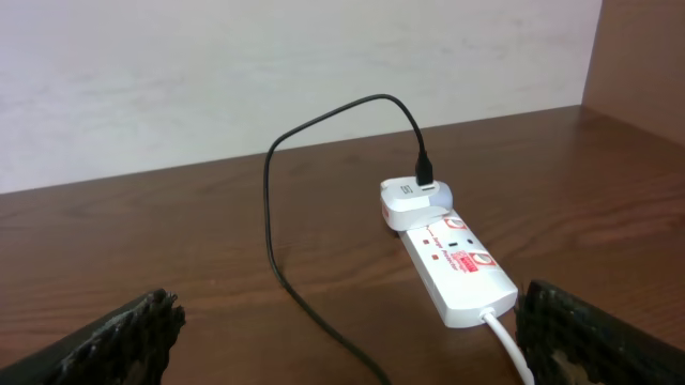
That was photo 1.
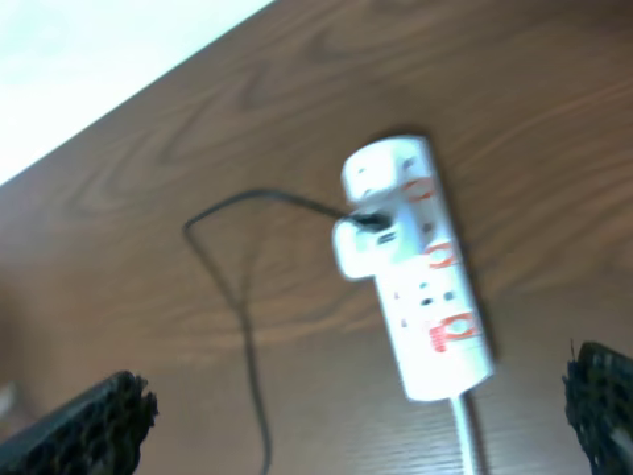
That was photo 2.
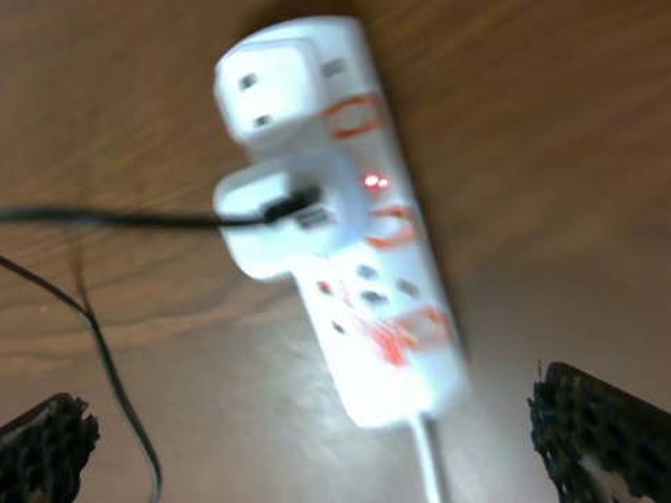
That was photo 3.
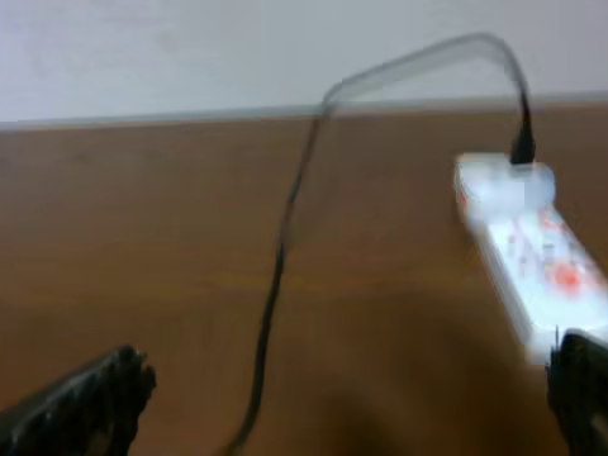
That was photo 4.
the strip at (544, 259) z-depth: 27 centimeters
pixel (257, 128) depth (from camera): 54 centimeters
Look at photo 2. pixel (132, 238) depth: 55 centimeters
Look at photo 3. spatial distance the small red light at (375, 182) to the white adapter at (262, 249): 6 centimeters
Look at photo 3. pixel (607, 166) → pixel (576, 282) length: 6 centimeters
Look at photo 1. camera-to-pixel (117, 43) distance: 49 centimeters
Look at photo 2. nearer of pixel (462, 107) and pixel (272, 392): pixel (462, 107)
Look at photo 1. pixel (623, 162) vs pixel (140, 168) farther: pixel (140, 168)
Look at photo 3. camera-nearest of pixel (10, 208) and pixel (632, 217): pixel (632, 217)
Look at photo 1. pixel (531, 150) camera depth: 52 centimeters
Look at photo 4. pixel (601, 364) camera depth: 7 centimeters
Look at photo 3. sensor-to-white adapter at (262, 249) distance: 20 centimeters
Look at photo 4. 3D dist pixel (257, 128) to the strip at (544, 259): 39 centimeters
